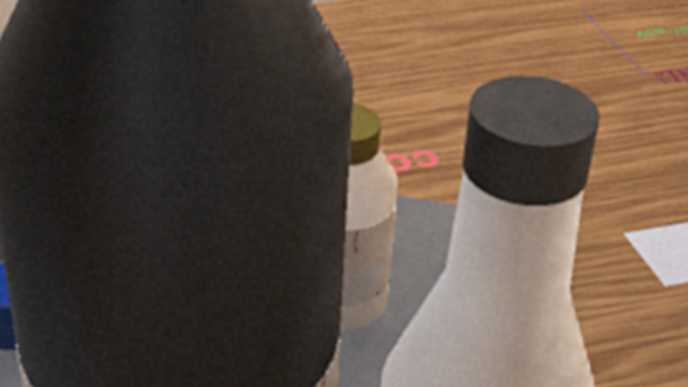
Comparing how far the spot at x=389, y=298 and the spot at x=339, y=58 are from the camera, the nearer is the spot at x=339, y=58.
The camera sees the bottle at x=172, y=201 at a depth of 242mm.
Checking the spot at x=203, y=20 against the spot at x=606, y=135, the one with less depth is the spot at x=203, y=20.
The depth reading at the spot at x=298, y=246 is 267mm.
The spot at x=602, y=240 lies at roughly 610mm from the camera.
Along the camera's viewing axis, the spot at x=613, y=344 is 549mm out.
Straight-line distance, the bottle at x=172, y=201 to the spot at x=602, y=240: 406mm.
